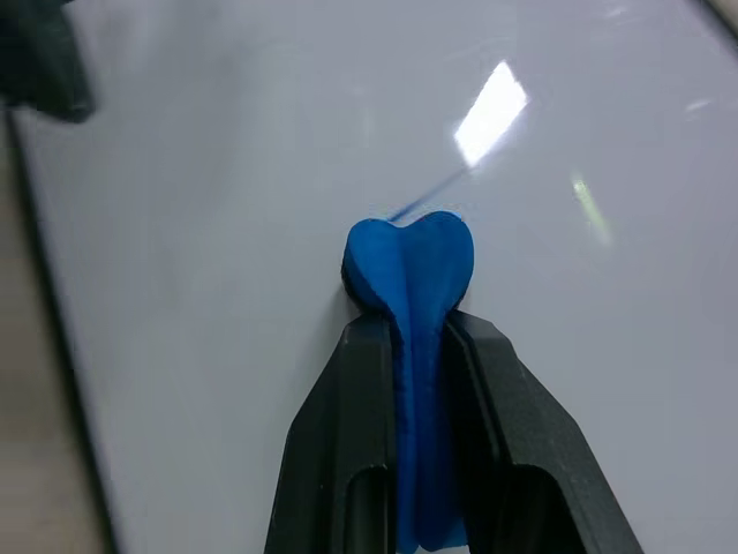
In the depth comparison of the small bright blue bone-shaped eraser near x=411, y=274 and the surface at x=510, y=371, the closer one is the surface at x=510, y=371.
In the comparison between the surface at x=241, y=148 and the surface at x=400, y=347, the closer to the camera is the surface at x=400, y=347.
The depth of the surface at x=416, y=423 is 8.4cm.
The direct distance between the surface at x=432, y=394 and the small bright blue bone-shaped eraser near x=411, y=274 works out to 2.8cm.
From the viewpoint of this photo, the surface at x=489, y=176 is 13.1cm away.
